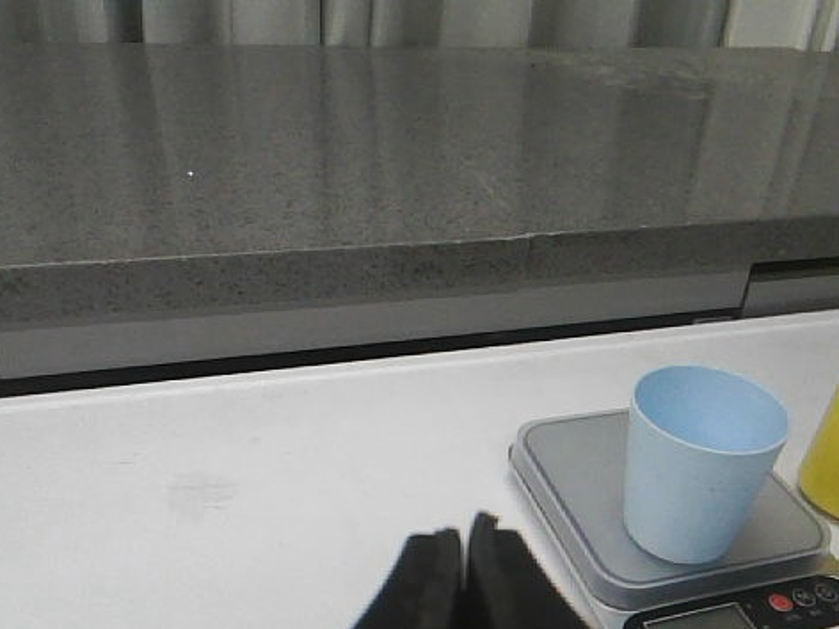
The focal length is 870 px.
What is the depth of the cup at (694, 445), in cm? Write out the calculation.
True size ≈ 10.0 cm
Opposite edges: (644, 548), (729, 374)
Apparent size = √((729 - 644)² + (548 - 374)²) = 194 px
Distance = focal length × true size / apparent size = 870 × 10.0 / 194 = 44.8 cm
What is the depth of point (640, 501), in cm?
44.4
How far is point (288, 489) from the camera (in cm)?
53.9
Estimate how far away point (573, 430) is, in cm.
54.8
